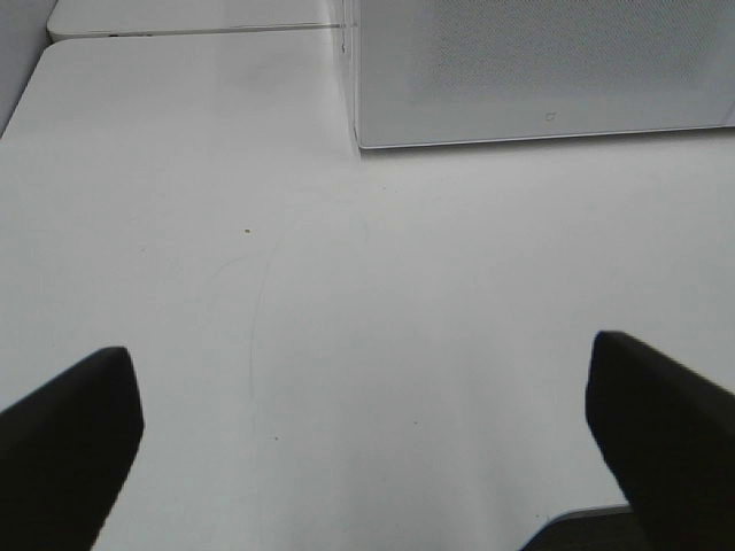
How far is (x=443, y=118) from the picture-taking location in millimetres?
511

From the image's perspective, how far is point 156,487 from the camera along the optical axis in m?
0.345

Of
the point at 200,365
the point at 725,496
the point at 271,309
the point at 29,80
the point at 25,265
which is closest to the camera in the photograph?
the point at 725,496

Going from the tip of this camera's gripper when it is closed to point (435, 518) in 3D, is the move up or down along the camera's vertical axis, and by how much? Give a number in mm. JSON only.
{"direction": "down", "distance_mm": 124}

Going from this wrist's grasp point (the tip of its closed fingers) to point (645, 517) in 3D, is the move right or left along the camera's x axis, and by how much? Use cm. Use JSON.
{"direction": "right", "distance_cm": 5.0}

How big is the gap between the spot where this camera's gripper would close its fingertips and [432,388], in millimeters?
276

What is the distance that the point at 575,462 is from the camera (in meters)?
0.354

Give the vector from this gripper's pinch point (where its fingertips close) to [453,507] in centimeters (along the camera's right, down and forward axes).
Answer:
(5.2, 12.0, 21.5)

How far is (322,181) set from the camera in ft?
1.706

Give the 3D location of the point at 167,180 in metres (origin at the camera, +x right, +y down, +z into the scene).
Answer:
(-0.182, -0.064, 0.522)

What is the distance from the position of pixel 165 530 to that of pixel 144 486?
3.1 cm

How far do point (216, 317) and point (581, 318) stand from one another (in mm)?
271

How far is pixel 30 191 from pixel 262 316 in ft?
0.856

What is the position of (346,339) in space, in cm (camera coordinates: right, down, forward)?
(-1.4, 6.5, 41.1)

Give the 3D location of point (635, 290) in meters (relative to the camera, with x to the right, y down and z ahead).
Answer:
(0.207, 0.031, 0.438)

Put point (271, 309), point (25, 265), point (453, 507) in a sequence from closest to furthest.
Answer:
1. point (453, 507)
2. point (271, 309)
3. point (25, 265)

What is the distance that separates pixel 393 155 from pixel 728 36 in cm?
29.8

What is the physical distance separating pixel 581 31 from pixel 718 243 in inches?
8.10

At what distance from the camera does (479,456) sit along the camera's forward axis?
35.5 centimetres

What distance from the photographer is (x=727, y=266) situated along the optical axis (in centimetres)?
45.2

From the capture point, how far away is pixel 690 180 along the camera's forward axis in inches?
20.33

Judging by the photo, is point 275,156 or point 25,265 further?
point 275,156

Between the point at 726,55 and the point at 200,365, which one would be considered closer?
the point at 200,365

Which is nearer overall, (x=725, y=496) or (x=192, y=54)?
(x=725, y=496)

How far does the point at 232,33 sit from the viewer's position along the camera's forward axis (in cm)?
69.0

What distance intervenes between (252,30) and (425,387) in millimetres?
509

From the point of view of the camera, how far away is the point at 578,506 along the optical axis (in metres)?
0.336
